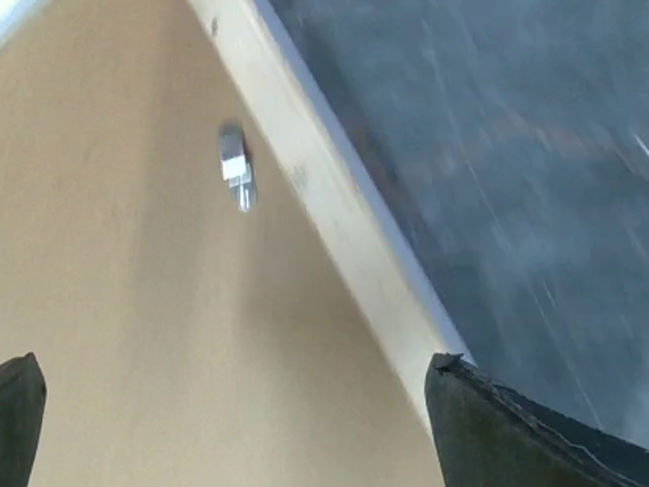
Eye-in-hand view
Input: depth check: the point at column 544, row 442 vs the point at column 604, row 206, which is farther
Answer in a sentence.
Output: Of the point at column 544, row 442 and the point at column 604, row 206, the camera is farther from the point at column 604, row 206.
Input: Please report the distance between the lens and the point at column 286, row 250. Report lengths in centimetres. No need to be exact. Answer in a sentence.
Output: Looking through the camera, the point at column 286, row 250 is about 20 centimetres away.
Input: What distance is the point at column 109, row 294 from the camera at in centimetres? No need to be exact. Answer in a sentence.
Output: The distance between the lens and the point at column 109, row 294 is 22 centimetres.
Input: i need the depth for the point at column 11, row 5
Report lengths in centimetres. No need to be exact. Answer in a sentence.
Output: By my estimate, the point at column 11, row 5 is 22 centimetres from the camera.
Input: what is distance of the point at column 208, row 291 to the camera
Report lengths in centimetres. No need to be exact. Answer in a sentence.
Output: In camera coordinates, the point at column 208, row 291 has a depth of 21 centimetres.
Input: How far is the point at column 208, row 291 located from the point at column 25, row 131 in centimetres? No need to be exact. Answer in a sentence.
Output: The vector from the point at column 208, row 291 to the point at column 25, row 131 has a length of 9 centimetres.
